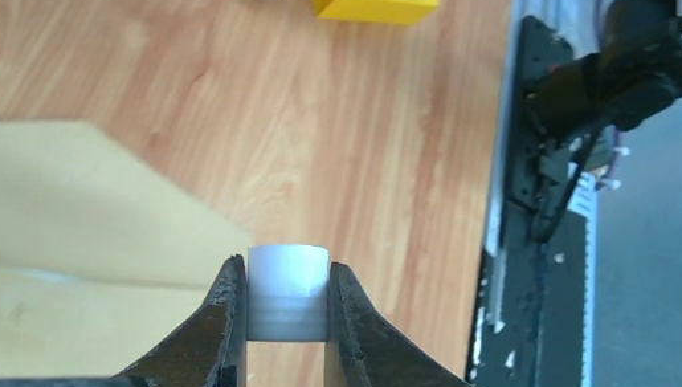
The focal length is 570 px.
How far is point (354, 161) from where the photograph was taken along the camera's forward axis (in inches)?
16.01

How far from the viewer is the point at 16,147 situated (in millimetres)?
281

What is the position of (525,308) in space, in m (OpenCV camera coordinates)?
(0.145, 0.091, 0.464)

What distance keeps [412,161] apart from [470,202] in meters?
0.063

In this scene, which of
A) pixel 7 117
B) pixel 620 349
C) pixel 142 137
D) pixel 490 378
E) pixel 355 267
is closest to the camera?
pixel 7 117

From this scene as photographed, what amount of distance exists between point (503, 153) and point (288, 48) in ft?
0.699

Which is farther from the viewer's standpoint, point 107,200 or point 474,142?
point 474,142

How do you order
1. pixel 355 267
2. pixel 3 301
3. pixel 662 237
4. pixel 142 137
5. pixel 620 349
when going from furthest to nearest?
pixel 662 237 > pixel 620 349 > pixel 355 267 > pixel 142 137 > pixel 3 301

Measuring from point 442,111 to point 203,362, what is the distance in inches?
16.27

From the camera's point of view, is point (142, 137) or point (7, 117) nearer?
point (7, 117)

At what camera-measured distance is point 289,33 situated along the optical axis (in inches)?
15.89

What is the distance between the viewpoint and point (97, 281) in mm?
285

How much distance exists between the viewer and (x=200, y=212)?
1.082 feet

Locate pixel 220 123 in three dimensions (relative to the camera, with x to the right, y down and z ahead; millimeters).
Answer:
(-76, -43, 354)

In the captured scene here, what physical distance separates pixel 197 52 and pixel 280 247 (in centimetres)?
26.8

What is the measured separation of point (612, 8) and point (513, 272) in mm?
215

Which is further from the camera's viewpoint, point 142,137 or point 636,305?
point 636,305

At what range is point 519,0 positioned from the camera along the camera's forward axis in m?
0.578

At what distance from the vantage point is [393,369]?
0.082 m

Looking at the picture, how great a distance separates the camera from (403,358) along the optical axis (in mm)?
86

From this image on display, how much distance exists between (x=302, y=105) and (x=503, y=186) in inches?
7.70

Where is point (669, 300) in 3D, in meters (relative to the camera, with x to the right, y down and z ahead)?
(0.322, 0.105, 0.582)

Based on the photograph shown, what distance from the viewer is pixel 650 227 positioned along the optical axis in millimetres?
598
